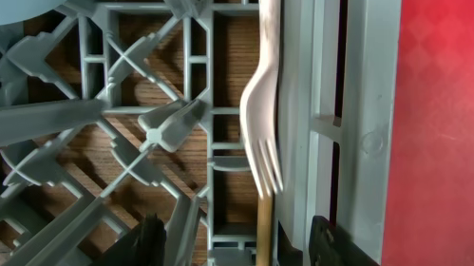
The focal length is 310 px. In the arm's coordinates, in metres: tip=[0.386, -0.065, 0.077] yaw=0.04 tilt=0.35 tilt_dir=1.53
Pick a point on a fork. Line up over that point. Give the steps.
Fork: pixel (257, 102)
Spot straight below the gripper: (232, 177)
Gap right in the picture ≈ 0.011 m
Gap up in the picture ≈ 0.040 m
Picture right, in the arm's axes = (cos(yaw), sin(yaw)) = (cos(0.04), sin(0.04)) = (0.999, 0.040)
Picture up, in the arm's axes = (-sin(yaw), cos(yaw)) = (-0.040, 0.999)
Move = gap right × picture right + gap up × picture up = 0.011 × (0.999, 0.040) + 0.040 × (-0.040, 0.999) = (0.009, 0.040) m
Target = tip + move = (0.386, -0.065) + (0.009, 0.040) = (0.395, -0.025) m
Distance to move = √(0.009² + 0.040²) = 0.041 m
Lined up already (within 0.02 m)? 0.041 ≥ 0.02, so no
